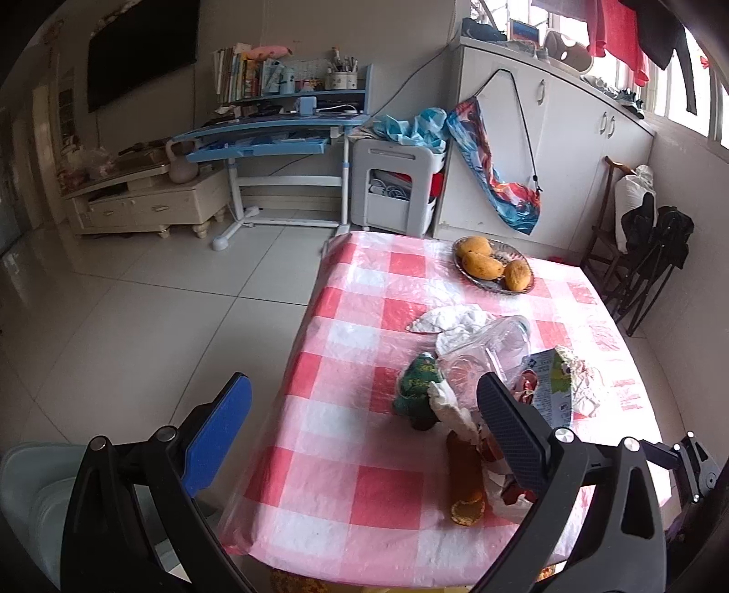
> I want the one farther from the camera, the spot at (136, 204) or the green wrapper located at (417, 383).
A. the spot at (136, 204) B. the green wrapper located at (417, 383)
A
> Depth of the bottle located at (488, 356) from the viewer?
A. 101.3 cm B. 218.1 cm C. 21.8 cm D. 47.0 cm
C
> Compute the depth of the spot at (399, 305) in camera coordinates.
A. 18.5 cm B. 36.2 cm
B
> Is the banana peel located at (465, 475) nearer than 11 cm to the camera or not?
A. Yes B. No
B
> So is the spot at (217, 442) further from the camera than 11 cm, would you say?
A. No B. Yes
A
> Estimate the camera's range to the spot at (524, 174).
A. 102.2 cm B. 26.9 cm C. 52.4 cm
A
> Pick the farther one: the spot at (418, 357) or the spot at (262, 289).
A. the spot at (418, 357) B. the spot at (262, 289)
B
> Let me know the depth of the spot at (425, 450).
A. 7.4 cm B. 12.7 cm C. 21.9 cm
C
